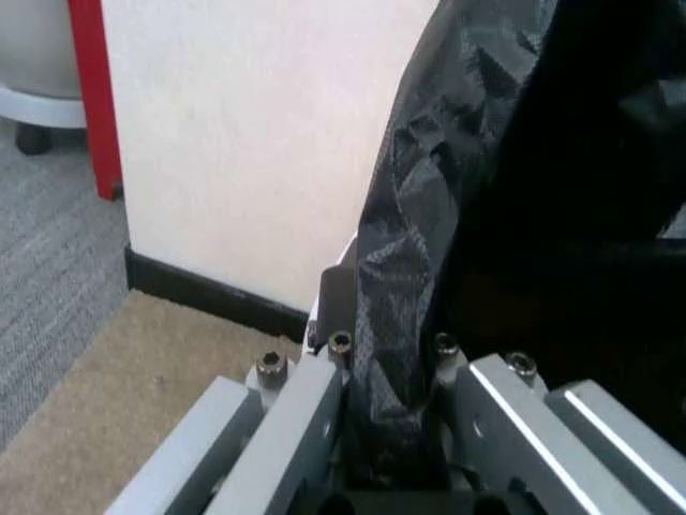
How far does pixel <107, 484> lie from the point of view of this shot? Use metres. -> 0.390 m.
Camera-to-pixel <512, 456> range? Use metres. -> 0.071 m.
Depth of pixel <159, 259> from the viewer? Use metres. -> 0.563 m.
